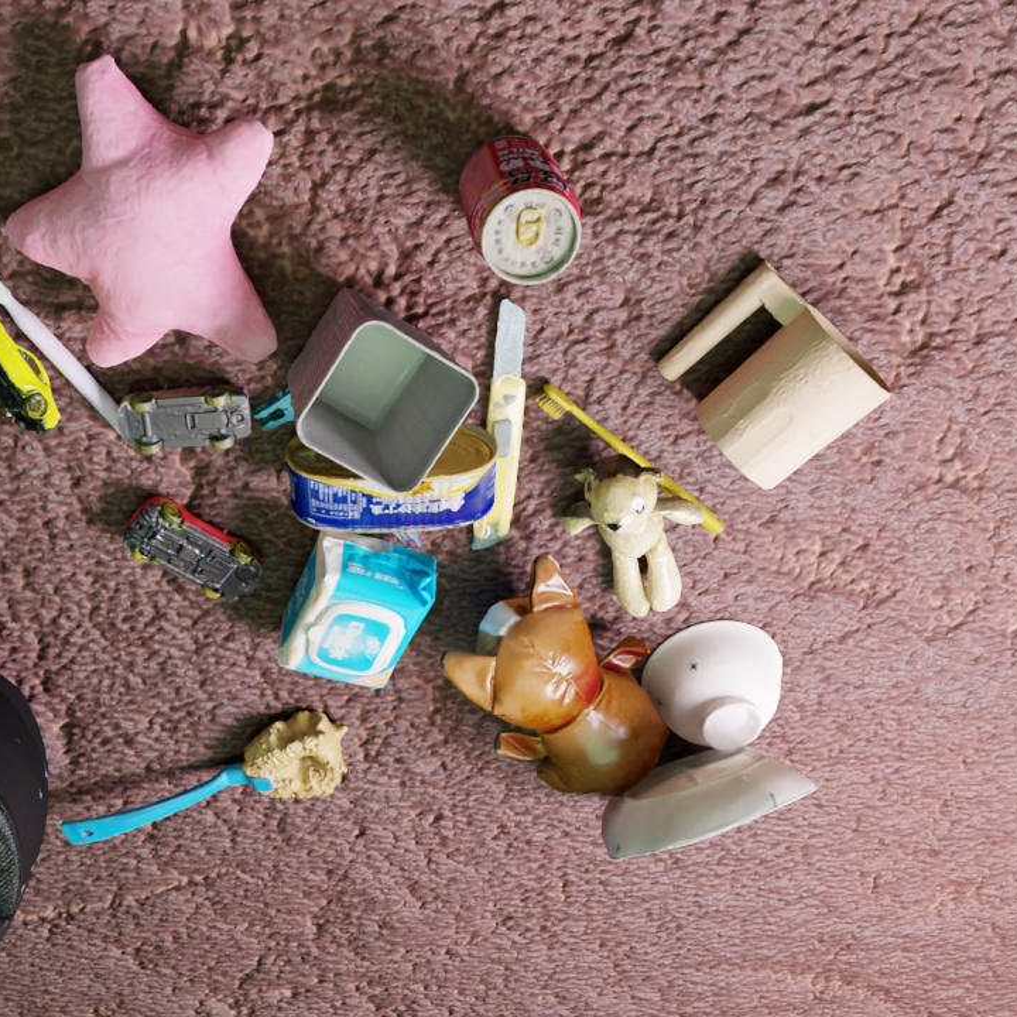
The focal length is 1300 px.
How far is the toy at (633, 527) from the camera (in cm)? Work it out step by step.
Endpoints: (581, 470), (679, 600)
Physical span ≈ 12.0 cm
Apparent span = √((679 − 581)² + (600 − 470)²) = 163 px
Distance from the camera = focal length × physical span / apparent span = 1300 × 12.0 / 163 = 95.7 cm
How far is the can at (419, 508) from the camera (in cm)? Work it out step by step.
Endpoints: (290, 488), (497, 475)
Physical span ≈ 14.6 cm
Apparent span = √((497 − 290)² + (488 − 475)²) = 207 px
Distance from the camera = focal length × physical span / apparent span = 1300 × 14.6 / 207 = 91.7 cm
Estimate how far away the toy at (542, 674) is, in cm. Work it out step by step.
Endpoints: (490, 609), (654, 765)
Physical span ≈ 17.6 cm
Apparent span = √((654 − 490)² + (765 − 609)²) = 226 px
Distance from the camera = focal length × physical span / apparent span = 1300 × 17.6 / 226 = 101.2 cm
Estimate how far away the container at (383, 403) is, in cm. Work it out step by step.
Endpoints: (302, 350), (448, 441)
Physical span ≈ 11.2 cm
Apparent span = √((448 − 302)² + (441 − 350)²) = 172 px
Distance from the camera = focal length × physical span / apparent span = 1300 × 11.2 / 172 = 84.7 cm
